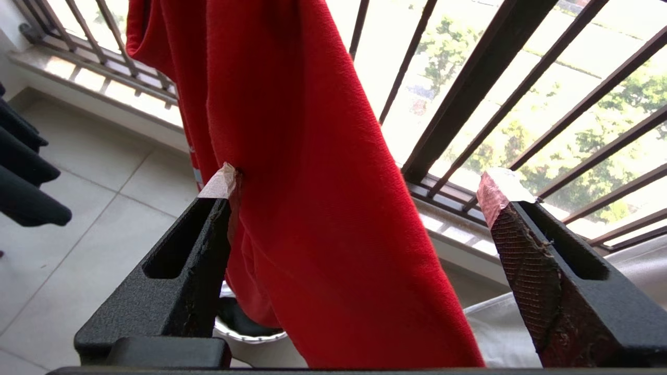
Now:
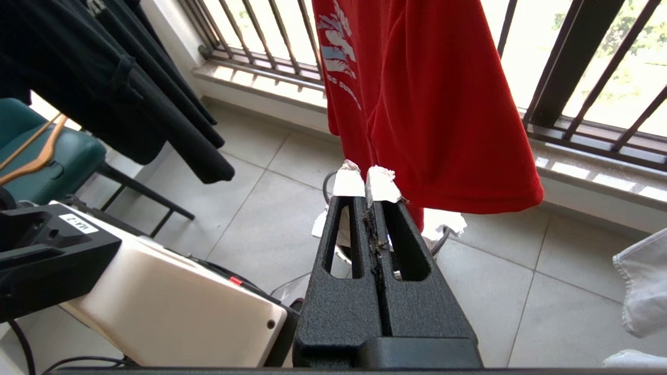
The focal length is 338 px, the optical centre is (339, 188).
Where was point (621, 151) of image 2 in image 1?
[469, 212]
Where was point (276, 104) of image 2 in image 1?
[136, 119]
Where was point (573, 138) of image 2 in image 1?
[435, 197]
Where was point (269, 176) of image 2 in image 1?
[122, 202]
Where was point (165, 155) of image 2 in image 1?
out of view
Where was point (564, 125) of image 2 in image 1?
[430, 183]
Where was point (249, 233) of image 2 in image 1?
[90, 276]
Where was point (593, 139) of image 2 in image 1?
[451, 200]
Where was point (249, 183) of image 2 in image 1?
[93, 209]
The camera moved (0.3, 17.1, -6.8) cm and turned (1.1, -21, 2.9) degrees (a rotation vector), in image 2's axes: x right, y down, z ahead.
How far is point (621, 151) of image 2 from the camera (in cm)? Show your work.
In image 1: (469, 212)
Lens distortion: small
Corrected for the turn = (469, 212) rotated by (-1.1, 21, -2.9) degrees = (646, 214)
Parallax in y = 214 − 151 = 63 px
Pixels from centre = 214 − 188 = 26 px
Depth = (focal length × move down − pixels from centre × move ahead) ÷ parallax = (338 × 17.1 − 26 × (-6.8)) ÷ 63 = (5779.8 − (-176.8)) ÷ 63 = 5956.6 ÷ 63 = 94.5 cm
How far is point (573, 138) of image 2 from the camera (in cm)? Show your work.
In image 1: (435, 197)
Lens distortion: small
Corrected for the turn = (435, 197) rotated by (-1.1, 21, -2.9) degrees = (593, 197)
Parallax in y = 197 − 138 = 59 px
Pixels from centre = 197 − 188 = 9 px
Depth = (focal length × move down − pixels from centre × move ahead) ÷ parallax = (338 × 17.1 − 9 × (-6.8)) ÷ 59 = (5779.8 − (-61.2)) ÷ 59 = 5841 ÷ 59 = 99.0 cm
